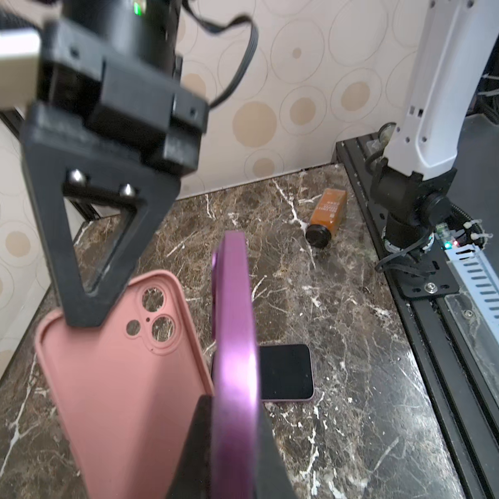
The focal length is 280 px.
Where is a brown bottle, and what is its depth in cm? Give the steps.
Pixel: (329, 210)
Endpoints: (314, 246), (338, 189)
Apparent size = sqrt((338 - 314)^2 + (246 - 189)^2) = 62 px
Real size ≈ 11.1 cm
Depth = focal length * real size / apparent size = 280 * 11.1 / 62 = 50.1 cm
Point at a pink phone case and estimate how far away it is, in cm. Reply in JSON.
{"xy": [127, 385], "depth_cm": 14.8}
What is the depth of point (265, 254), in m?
0.530
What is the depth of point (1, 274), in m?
0.610
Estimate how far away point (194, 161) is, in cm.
13.0
